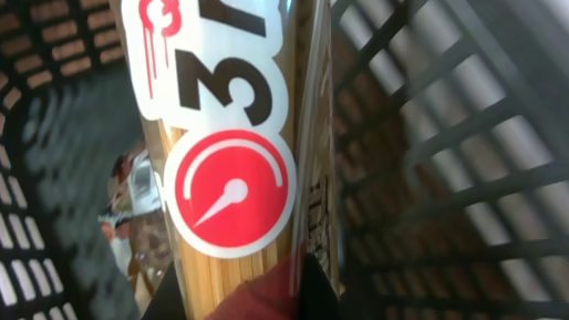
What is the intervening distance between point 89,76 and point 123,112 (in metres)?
0.046

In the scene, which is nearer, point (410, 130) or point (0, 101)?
point (410, 130)

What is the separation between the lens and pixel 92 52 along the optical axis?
1.022 feet

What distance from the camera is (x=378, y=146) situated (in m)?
0.271

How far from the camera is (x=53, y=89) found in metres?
0.318

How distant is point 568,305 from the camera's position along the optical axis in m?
0.198

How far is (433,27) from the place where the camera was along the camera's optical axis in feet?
0.637

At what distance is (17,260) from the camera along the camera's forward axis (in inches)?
8.82

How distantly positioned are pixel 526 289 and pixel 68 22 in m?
0.364

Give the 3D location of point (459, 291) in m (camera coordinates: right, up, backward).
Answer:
(0.122, -0.092, -0.260)

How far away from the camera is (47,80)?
30.7cm

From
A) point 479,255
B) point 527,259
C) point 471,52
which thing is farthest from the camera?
point 479,255

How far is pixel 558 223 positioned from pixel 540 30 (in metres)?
0.094

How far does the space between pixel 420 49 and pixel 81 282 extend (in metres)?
0.304

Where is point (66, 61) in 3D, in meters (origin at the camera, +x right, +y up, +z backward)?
(-0.193, 0.087, -0.303)

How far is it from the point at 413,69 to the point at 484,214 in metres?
0.096

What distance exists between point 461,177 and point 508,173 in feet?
0.096

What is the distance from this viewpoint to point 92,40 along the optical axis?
0.299 metres

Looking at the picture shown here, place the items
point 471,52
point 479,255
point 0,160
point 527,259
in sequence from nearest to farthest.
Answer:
1. point 471,52
2. point 527,259
3. point 479,255
4. point 0,160

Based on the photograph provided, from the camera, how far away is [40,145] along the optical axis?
308 millimetres

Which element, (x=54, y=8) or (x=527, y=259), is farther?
(x=54, y=8)

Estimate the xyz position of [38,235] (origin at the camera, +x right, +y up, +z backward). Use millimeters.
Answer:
(-197, -60, -274)

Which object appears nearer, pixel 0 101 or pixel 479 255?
pixel 479 255
